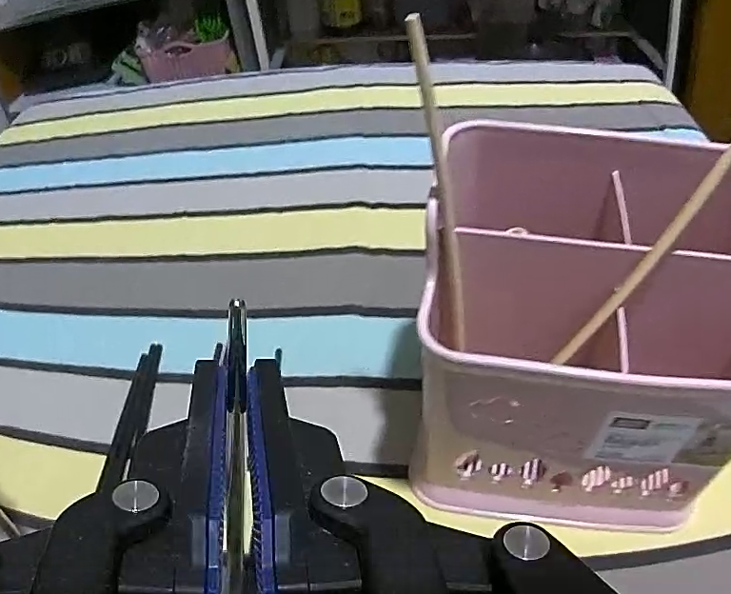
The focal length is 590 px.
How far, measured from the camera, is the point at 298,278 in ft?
1.238

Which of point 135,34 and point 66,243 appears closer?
point 66,243

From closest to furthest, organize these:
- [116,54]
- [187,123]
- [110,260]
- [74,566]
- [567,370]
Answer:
[74,566] < [567,370] < [110,260] < [187,123] < [116,54]

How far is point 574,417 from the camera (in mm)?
195

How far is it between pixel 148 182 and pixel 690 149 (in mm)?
420

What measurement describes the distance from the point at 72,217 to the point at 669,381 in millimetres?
451

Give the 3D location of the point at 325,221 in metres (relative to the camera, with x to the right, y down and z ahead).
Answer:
(-0.028, -0.054, 0.417)

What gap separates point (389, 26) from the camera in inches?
59.00

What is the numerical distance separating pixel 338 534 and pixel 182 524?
2.2 cm

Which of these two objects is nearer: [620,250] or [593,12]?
[620,250]

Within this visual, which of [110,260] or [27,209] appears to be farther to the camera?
[27,209]

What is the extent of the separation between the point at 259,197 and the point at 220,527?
39.0 centimetres

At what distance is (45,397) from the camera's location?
315 mm

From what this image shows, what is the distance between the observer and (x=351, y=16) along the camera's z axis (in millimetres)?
1464

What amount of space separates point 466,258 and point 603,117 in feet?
1.226

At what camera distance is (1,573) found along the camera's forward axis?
0.061 metres

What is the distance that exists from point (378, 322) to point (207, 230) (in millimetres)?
157

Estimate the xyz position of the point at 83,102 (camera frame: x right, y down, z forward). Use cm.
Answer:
(-33.5, -23.4, 62.0)

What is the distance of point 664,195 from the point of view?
224 millimetres

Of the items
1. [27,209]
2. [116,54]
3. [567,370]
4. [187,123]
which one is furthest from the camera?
[116,54]

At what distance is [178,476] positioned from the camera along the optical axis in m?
0.083

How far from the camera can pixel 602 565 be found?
0.765 ft

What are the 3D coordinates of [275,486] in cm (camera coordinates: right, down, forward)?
(-1.2, 2.8, 8.3)
